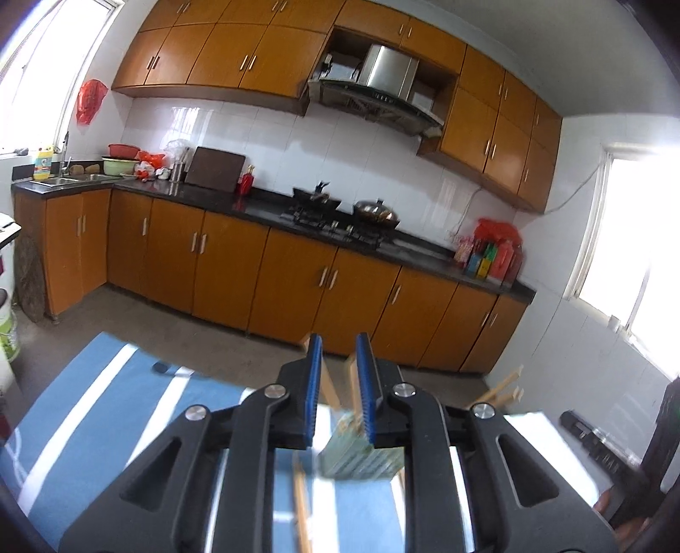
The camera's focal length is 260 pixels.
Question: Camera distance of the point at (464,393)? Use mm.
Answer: 1614

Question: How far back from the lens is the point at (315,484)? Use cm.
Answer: 28.8

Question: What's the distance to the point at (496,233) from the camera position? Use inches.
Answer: 69.6

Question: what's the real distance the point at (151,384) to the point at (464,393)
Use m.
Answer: 1.897

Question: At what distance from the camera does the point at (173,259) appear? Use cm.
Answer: 128.8

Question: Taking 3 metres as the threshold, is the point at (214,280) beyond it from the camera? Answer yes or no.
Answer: no

